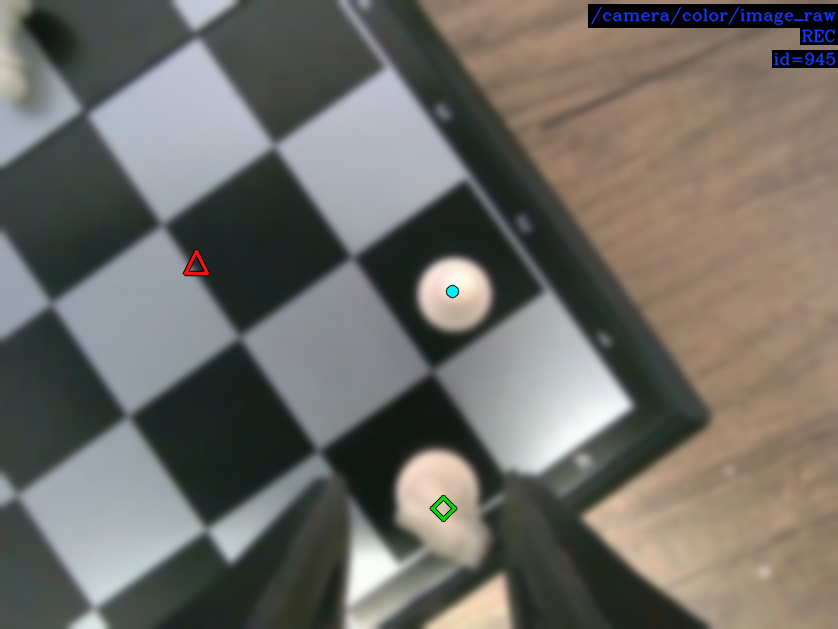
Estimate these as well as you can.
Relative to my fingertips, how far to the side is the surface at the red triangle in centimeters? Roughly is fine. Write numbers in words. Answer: left by five centimetres
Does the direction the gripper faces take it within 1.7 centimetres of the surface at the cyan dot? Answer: nope
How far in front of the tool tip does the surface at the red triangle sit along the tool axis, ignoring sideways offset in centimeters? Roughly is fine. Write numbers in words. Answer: four centimetres
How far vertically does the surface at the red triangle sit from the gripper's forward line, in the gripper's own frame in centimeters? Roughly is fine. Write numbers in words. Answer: up by three centimetres
